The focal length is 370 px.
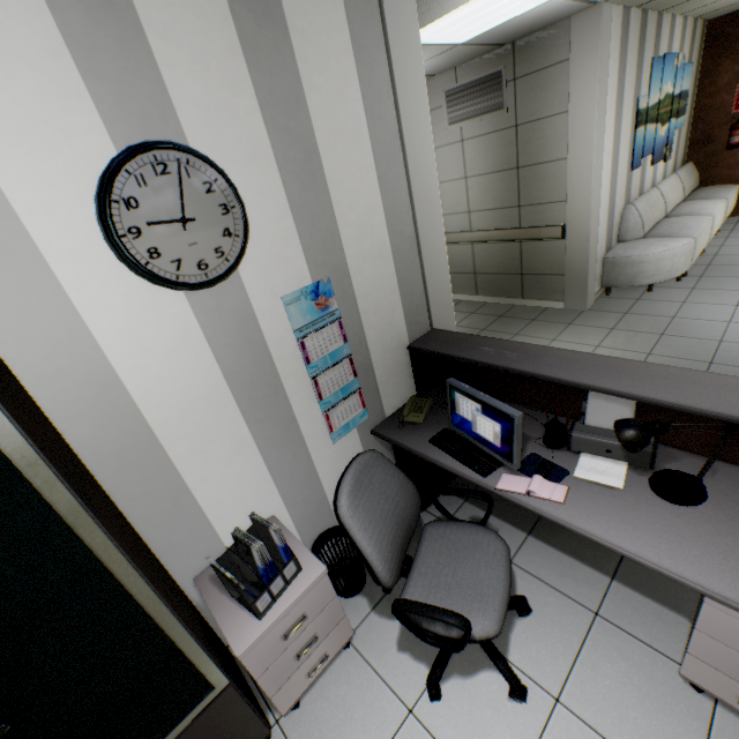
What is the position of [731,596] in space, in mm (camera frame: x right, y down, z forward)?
(1293, 811, 1320)

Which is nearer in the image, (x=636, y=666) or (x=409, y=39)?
(x=636, y=666)

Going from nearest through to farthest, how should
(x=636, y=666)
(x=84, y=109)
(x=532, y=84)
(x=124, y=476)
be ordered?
(x=84, y=109), (x=124, y=476), (x=636, y=666), (x=532, y=84)

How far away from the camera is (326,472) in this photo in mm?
2494

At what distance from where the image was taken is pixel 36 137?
4.12 ft

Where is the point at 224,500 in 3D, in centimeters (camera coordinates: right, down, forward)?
(-79, 72, 202)

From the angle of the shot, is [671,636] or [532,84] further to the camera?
[532,84]

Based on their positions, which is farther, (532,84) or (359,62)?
(532,84)

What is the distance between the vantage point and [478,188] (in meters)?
5.49

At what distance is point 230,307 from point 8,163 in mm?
873

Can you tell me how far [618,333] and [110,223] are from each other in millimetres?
5064

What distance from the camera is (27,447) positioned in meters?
0.97

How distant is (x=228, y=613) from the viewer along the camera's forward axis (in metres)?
1.77

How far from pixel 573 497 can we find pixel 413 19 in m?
2.81

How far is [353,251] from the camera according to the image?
227 cm

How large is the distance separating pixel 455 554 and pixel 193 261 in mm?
1885

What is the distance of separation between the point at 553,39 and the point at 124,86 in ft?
15.7

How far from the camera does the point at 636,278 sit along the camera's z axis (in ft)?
16.8

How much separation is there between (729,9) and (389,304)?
8319mm

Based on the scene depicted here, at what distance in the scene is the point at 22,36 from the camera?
1.19 meters

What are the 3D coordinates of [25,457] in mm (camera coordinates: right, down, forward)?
(-909, 234, 978)

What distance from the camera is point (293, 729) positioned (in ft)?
6.21

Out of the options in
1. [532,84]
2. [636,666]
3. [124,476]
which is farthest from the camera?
[532,84]
